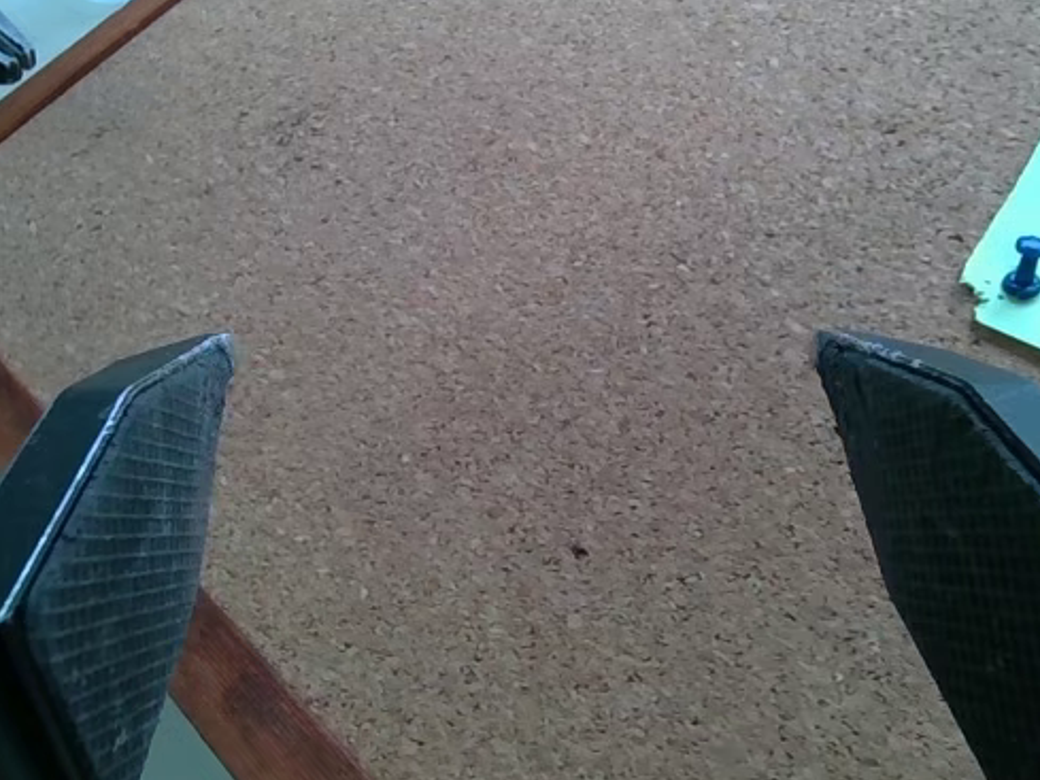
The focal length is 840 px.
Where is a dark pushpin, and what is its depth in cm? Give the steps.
Pixel: (1021, 283)
Endpoints: (1021, 299), (1028, 236)
Size in pixels = sqrt((1028 - 1021)^2 + (299 - 236)^2) = 63 px
Physical size: about 1.3 cm
Depth = focal length * physical size / size in pixels = 840 * 1.3 / 63 = 17.3 cm
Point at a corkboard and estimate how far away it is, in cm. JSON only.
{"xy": [526, 149], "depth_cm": 22.9}
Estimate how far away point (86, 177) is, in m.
0.27
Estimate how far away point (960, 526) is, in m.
0.07
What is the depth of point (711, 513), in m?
0.16
